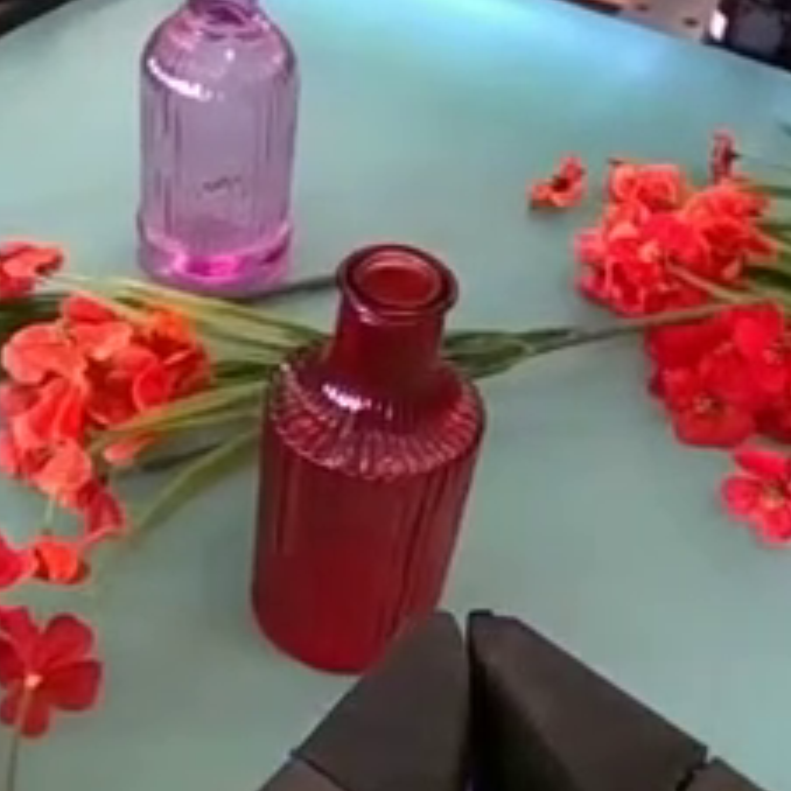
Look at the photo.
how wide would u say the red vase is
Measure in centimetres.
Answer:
5.4 cm
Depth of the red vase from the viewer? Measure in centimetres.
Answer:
28.5 cm
